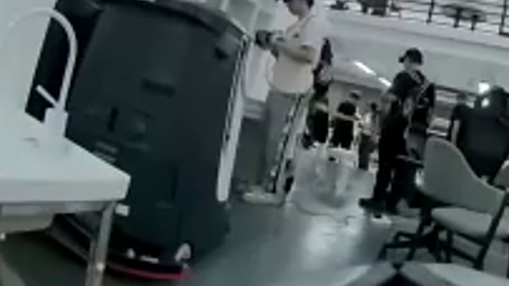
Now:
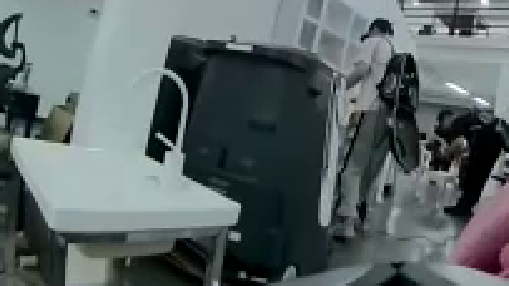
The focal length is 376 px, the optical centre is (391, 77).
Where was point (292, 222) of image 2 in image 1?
[186, 196]
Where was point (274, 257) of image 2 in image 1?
[165, 234]
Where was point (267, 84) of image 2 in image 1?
[169, 41]
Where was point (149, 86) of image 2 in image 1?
[32, 30]
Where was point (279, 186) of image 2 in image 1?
[174, 156]
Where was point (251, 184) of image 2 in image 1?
[143, 152]
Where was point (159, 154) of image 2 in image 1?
[39, 111]
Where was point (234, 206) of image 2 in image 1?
[123, 178]
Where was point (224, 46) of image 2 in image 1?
out of view
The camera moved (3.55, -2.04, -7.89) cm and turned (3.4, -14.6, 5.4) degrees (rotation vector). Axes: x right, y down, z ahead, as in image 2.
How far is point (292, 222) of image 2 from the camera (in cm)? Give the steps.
In image 1: (186, 196)
Lens distortion: too large to triangulate
Depth by eye ~ 143.2 cm
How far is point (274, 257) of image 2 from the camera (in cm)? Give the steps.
In image 1: (165, 234)
Lens distortion: too large to triangulate
Depth by eye ~ 134.8 cm
